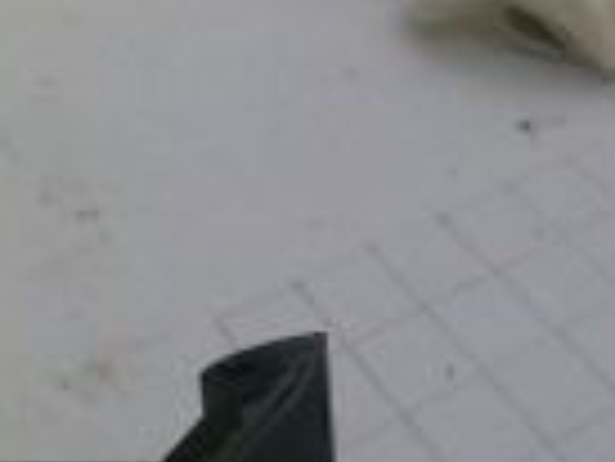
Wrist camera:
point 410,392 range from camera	20.2 centimetres.
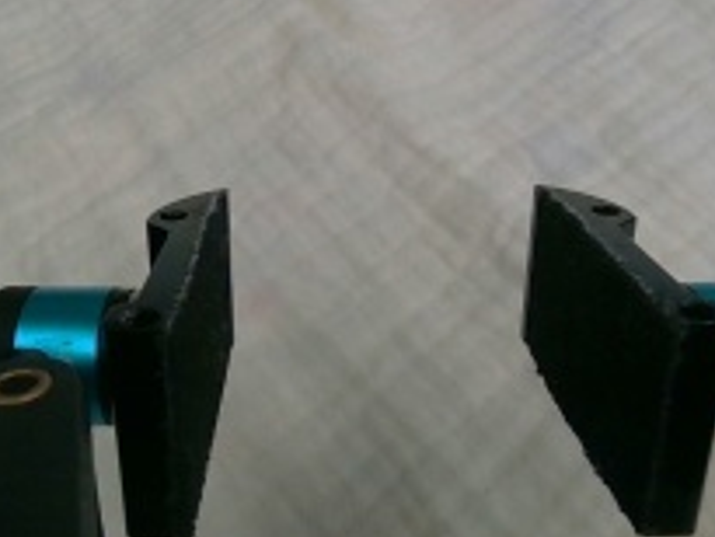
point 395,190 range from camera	17.0 centimetres.
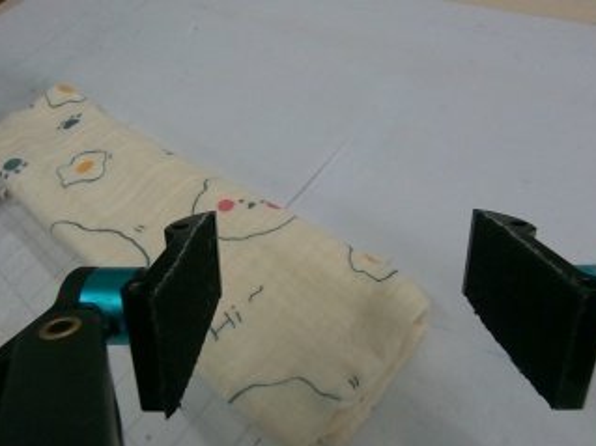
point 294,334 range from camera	14.5 centimetres.
